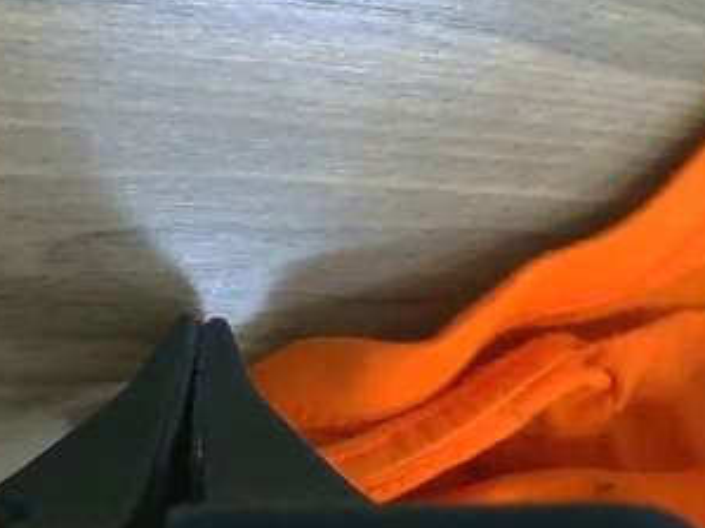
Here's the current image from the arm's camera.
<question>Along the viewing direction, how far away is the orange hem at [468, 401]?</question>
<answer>about 16.5cm</answer>
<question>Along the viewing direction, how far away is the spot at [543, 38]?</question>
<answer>about 16.5cm</answer>
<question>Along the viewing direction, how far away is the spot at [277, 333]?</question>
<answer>about 16.0cm</answer>
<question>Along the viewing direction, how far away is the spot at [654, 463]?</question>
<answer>about 18.9cm</answer>
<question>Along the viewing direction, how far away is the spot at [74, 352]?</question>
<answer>about 14.2cm</answer>
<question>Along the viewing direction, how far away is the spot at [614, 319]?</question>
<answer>about 18.8cm</answer>
